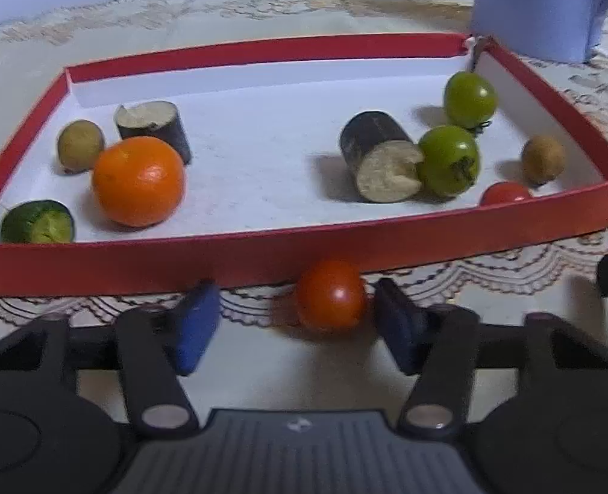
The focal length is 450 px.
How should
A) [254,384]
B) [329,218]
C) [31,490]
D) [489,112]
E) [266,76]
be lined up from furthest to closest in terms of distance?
[266,76]
[489,112]
[329,218]
[254,384]
[31,490]

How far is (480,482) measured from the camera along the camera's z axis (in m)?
0.051

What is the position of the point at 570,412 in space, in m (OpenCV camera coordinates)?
(0.042, 0.028, 0.059)

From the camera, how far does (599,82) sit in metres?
0.329

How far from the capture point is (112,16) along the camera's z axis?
48.1cm

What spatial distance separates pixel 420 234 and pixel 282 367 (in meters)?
0.068

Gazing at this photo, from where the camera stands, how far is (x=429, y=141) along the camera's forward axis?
0.197 meters

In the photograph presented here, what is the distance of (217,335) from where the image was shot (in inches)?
6.25

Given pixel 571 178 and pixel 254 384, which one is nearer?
pixel 254 384

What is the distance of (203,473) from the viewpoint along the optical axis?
0.175 feet

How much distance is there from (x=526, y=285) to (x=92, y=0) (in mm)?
926

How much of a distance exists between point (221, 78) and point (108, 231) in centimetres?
14.7

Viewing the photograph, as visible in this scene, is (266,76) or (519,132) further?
(266,76)

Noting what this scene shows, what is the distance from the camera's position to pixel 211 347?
155 mm

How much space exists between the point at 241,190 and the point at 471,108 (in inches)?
5.50

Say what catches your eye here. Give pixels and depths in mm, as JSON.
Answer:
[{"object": "red tomato", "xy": [330, 293], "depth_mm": 146}]

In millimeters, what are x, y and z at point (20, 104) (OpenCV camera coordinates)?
(-235, -109, 304)

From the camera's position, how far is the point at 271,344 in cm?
15.7
